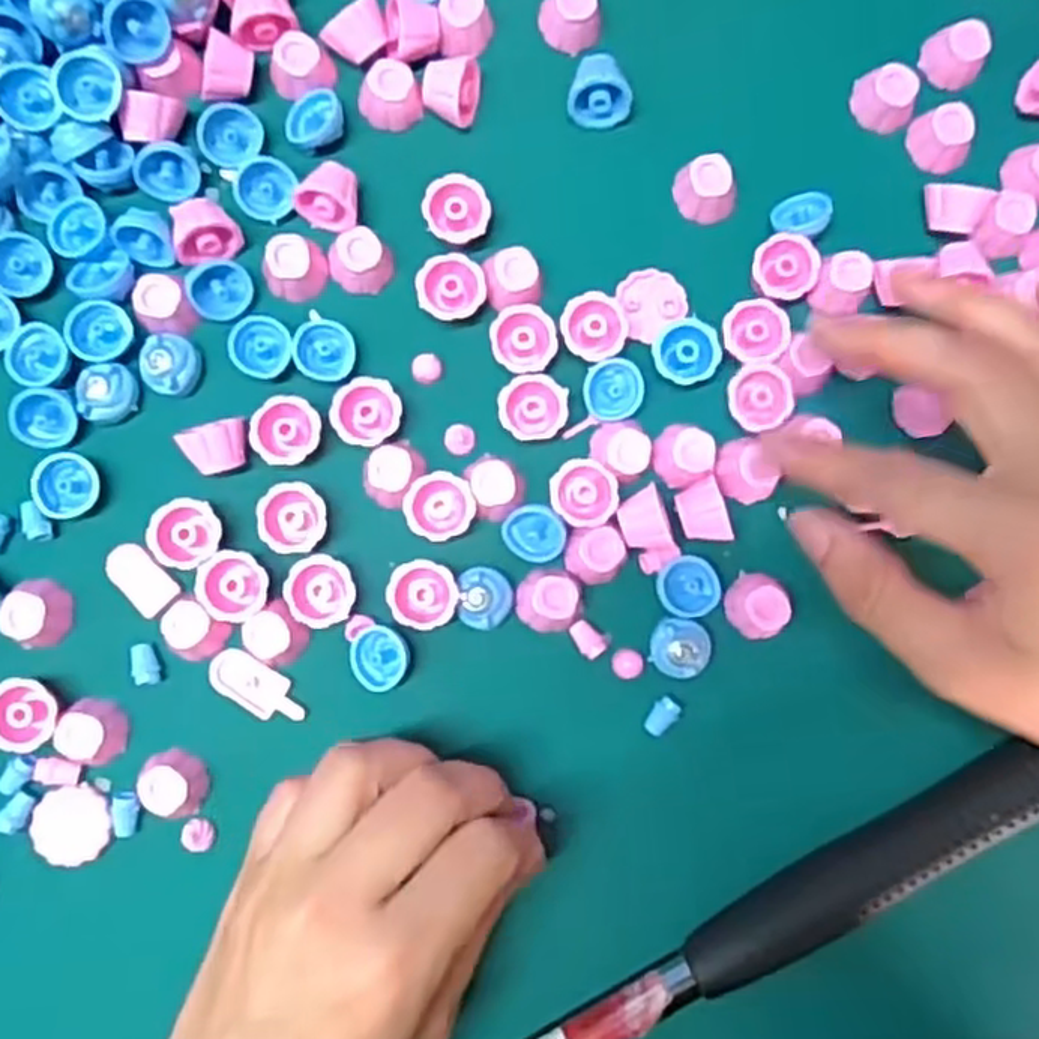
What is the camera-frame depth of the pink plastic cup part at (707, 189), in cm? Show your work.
Opposite edges: (703, 154), (703, 225)
Physical size across the view ≈ 2.3 cm
Apparent size = 225 - 154 = 71 px
Focal length ≈ 970 px
Depth = focal length * physical size / apparent size = 970 * 2.3 / 71 = 31.4 cm
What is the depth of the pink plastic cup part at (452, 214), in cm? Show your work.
Opposite edges: (457, 173), (457, 246)
Physical size across the view ≈ 2.3 cm
Apparent size = 246 - 173 = 73 px
Depth = focal length * physical size / apparent size = 970 * 2.3 / 73 = 30.6 cm
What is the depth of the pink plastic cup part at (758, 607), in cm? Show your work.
Opposite edges: (723, 608), (792, 608)
Physical size across the view ≈ 2.1 cm
Apparent size = 792 - 723 = 69 px
Depth = focal length * physical size / apparent size = 970 * 2.1 / 69 = 29.5 cm
